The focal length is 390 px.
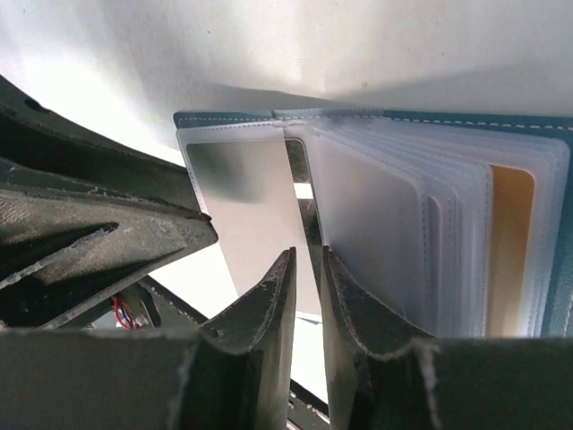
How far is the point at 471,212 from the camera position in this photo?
0.321ft

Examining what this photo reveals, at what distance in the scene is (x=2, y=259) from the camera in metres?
0.14

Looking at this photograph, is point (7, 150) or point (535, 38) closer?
point (535, 38)

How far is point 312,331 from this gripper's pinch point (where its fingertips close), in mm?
76

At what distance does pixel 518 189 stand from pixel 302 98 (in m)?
0.08

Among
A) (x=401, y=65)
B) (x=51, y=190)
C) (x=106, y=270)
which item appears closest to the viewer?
(x=401, y=65)

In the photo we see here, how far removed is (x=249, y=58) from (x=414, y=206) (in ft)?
0.27

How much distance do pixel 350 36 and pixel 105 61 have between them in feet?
0.54

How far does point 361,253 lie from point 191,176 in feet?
0.27

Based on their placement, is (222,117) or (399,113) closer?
(399,113)

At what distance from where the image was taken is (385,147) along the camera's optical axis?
0.11 m

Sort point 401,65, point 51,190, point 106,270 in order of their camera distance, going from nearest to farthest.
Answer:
point 401,65 < point 51,190 < point 106,270

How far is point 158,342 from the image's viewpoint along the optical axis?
0.110 ft

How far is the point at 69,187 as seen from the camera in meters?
0.13

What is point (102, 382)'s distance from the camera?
3.1cm

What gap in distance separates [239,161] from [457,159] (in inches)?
3.34

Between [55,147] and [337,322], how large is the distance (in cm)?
13.8

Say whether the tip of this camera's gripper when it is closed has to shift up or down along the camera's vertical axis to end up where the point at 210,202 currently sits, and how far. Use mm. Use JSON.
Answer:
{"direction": "up", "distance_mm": 22}

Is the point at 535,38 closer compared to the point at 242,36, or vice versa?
the point at 535,38

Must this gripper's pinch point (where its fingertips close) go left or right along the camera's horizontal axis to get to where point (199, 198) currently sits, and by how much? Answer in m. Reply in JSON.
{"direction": "left", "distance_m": 0.047}

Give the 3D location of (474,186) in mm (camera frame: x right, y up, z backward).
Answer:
(48, 7, -95)

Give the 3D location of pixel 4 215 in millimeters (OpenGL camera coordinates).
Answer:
(-93, 0, -133)

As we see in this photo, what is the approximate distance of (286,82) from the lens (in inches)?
5.40

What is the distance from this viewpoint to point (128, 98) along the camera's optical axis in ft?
0.74

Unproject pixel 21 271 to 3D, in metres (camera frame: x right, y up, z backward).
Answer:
(-0.090, -0.019, -0.137)

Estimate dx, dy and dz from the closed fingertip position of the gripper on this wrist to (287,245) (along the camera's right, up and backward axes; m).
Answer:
(-0.008, 0.004, -0.016)

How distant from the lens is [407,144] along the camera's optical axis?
106 millimetres
